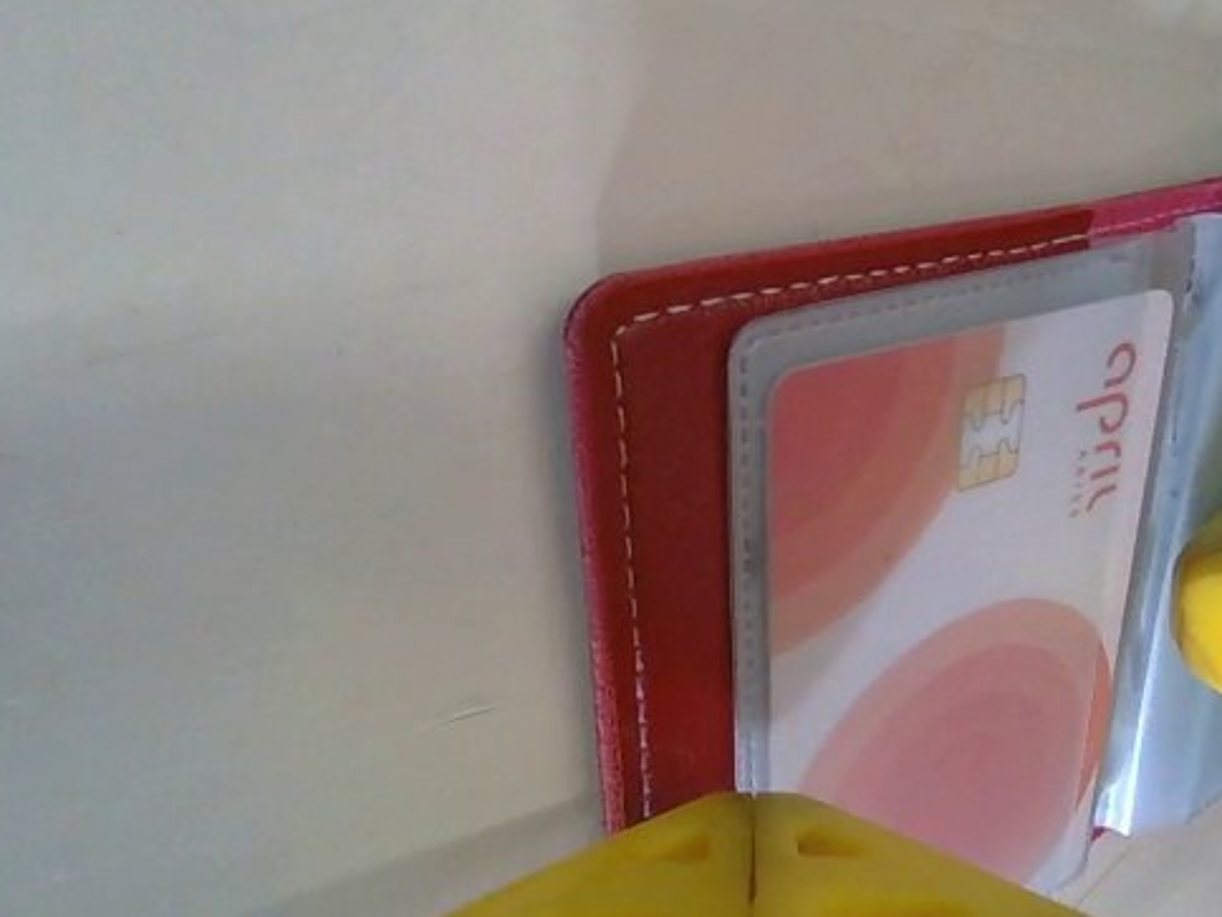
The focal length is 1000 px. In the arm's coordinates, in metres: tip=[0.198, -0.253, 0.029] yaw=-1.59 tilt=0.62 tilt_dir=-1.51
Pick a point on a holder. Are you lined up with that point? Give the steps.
Holder: at (662, 554)
Where the gripper would land, going straight down: (711, 801)
Gap right in the picture ≈ -0.004 m
Gap up in the picture ≈ 0.029 m
Picture right, in the arm's axes = (cos(yaw), sin(yaw)) = (cos(-1.59), sin(-1.59)) = (-0.019, -1.000)
Picture up, in the arm's axes = (-sin(yaw), cos(yaw)) = (1.000, -0.019)
Move = gap right · picture right + gap up · picture up = -0.004 · (-0.019, -1.000) + 0.029 · (1.000, -0.019) = (0.029, 0.003) m
New position = tip + move = (0.198, -0.253) + (0.029, 0.003) = (0.227, -0.250) m
Length of the move = √(0.029² + 0.003²) = 0.029 m
Lined up (within 0.02 m)? 0.029 ≥ 0.02, so no
